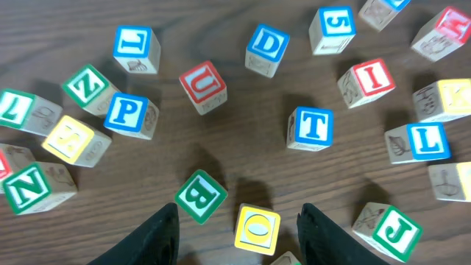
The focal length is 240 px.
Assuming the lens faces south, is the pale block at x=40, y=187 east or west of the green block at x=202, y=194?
east
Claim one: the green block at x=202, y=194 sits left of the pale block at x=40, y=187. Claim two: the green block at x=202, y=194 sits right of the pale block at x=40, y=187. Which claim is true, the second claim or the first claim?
the second claim
